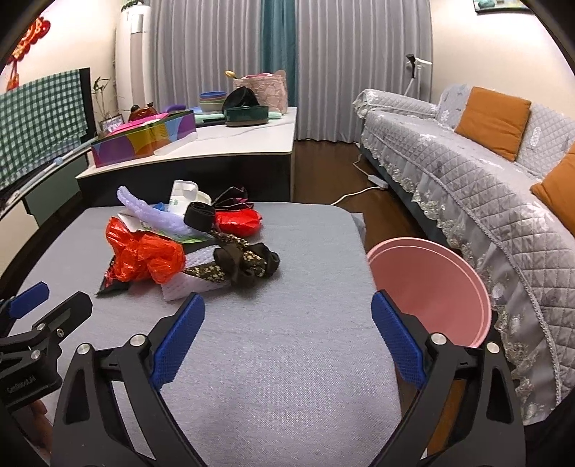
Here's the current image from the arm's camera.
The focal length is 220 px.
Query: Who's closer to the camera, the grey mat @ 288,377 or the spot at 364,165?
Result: the grey mat @ 288,377
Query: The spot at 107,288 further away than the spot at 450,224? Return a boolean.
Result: false
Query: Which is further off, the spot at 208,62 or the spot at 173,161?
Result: My answer is the spot at 208,62.
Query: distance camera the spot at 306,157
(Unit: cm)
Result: Estimated at 162.0 cm.
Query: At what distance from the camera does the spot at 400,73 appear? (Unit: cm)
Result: The depth is 152.4 cm.
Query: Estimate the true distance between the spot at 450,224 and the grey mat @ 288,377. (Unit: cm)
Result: The distance is about 66.8 cm.
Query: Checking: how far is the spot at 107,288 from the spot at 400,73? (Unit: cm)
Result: Just about 252.9 cm.
